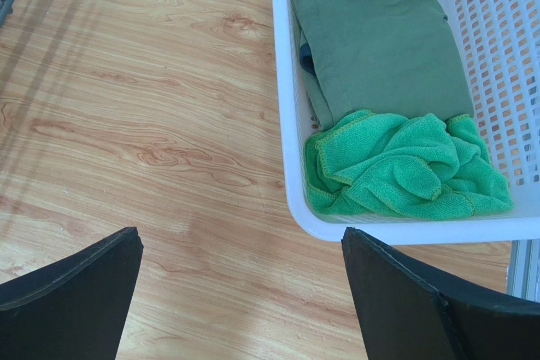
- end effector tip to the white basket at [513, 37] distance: 38.7 cm.
